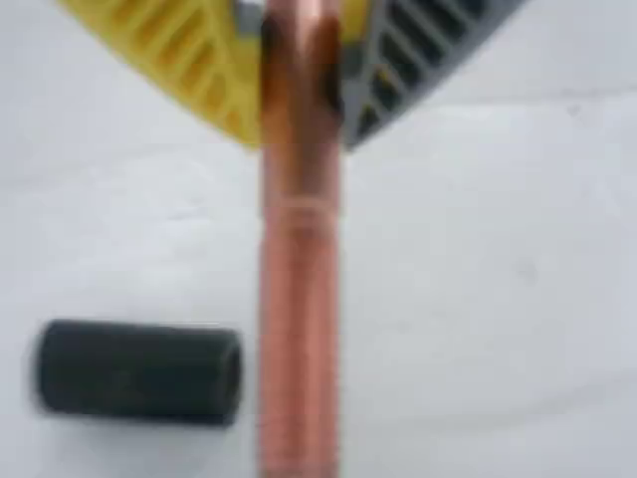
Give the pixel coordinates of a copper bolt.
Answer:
[299, 299]

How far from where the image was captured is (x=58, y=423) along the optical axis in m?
0.19

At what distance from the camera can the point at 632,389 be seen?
20.1 centimetres

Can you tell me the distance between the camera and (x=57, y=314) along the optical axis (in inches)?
7.38

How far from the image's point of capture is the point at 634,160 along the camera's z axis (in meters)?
0.18

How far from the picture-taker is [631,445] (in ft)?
0.67
